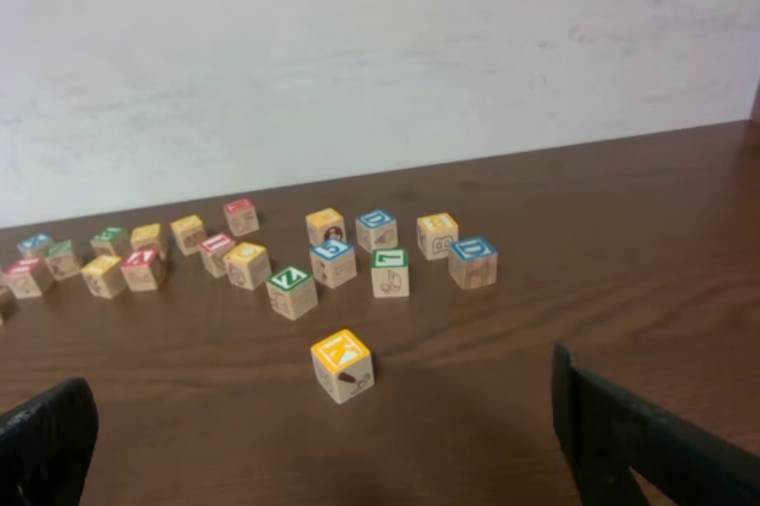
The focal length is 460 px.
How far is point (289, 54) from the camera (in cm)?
53.9
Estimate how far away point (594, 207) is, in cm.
46.7
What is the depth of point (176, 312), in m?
0.417
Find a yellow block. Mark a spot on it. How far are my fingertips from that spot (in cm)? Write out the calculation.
Where the fingertips would meet: pixel (315, 418), depth ~ 9.5 cm
Yellow block: pixel (341, 350), depth ~ 30.2 cm
Forward = object depth - fingertip depth = 30.2 - 9.5 = 20.7 cm
Right of the fingertips ~ 1.7 cm
Down from the fingertips ~ 3.1 cm
Straight-line distance = sqrt(forward**2 + right**2 + down**2) = sqrt(20.7**2 + 1.7**2 + 3.1**2) = 21.0 cm
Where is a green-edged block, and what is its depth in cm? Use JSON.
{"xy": [290, 276], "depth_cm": 38.2}
